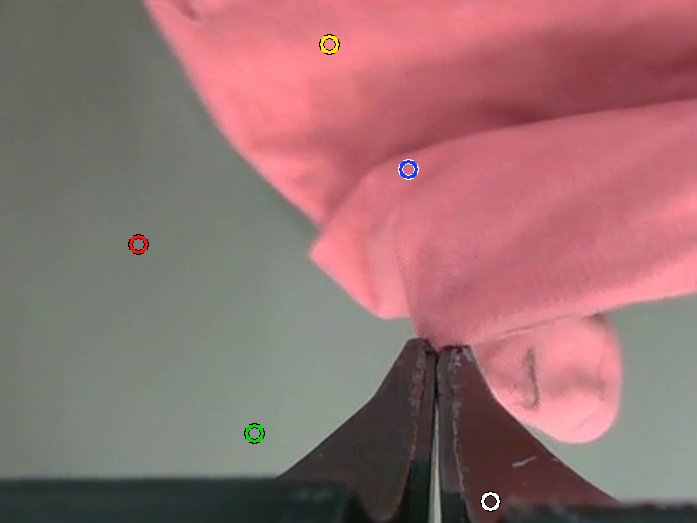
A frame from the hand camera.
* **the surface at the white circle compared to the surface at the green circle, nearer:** surface at the white circle
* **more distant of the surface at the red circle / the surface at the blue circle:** surface at the red circle
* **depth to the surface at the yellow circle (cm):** 20
